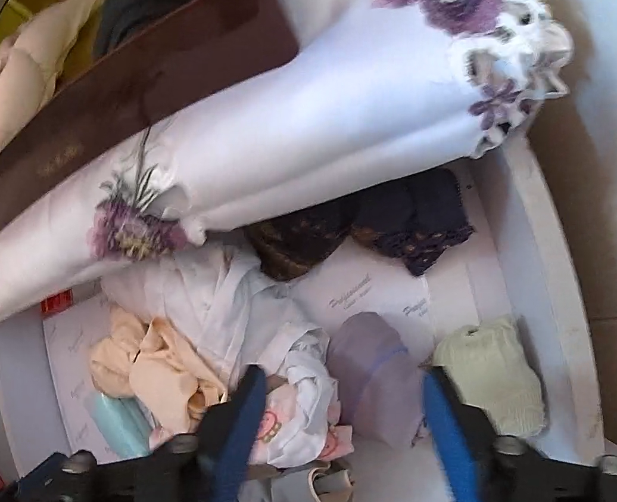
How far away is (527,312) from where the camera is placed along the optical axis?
0.220 metres

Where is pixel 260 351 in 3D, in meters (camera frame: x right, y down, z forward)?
(-0.037, 0.075, 0.267)

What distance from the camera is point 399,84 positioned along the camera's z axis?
15.5 centimetres

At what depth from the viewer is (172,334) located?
0.266m

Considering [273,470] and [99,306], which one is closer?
[273,470]

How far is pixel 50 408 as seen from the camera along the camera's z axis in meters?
0.326

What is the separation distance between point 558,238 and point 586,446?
0.133 meters

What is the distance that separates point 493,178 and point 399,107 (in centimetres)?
11.3

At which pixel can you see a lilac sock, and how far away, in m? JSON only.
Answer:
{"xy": [374, 384], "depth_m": 0.234}

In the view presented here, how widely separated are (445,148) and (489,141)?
2.7cm

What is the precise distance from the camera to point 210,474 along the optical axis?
6.7 centimetres

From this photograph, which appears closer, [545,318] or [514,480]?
[514,480]

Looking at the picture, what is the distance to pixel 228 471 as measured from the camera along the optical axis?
0.240ft

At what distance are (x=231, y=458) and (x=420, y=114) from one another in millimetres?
159

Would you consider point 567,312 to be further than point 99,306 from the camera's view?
No

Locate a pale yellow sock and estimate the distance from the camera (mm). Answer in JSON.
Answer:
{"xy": [493, 375], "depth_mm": 216}

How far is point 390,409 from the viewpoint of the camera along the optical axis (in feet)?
0.753

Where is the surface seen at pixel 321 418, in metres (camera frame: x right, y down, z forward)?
(0.008, 0.113, 0.230)

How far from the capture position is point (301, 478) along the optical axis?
0.221 metres
